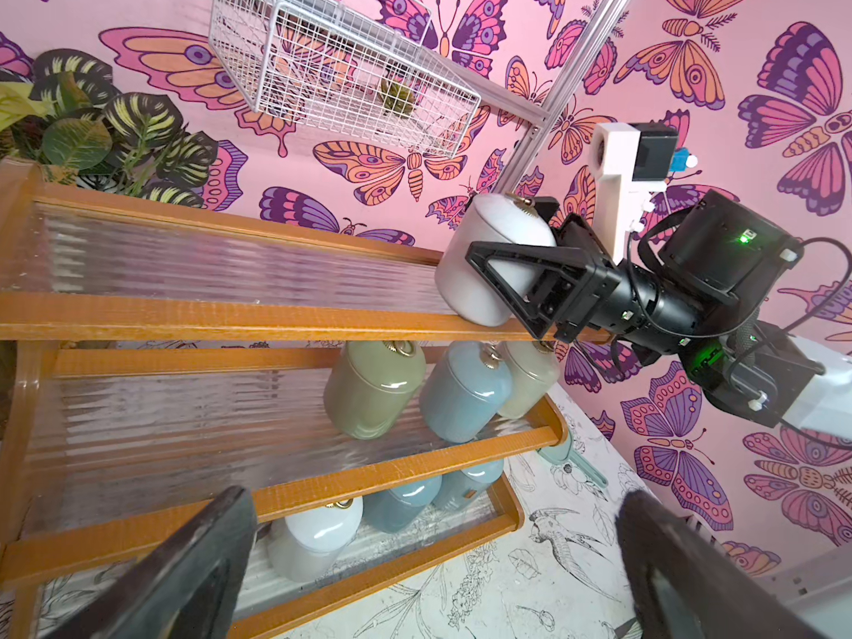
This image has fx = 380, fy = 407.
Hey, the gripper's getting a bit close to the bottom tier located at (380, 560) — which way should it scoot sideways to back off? right
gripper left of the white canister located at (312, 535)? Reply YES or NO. NO
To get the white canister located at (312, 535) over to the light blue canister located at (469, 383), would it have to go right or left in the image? right
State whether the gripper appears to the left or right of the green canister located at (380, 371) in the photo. right
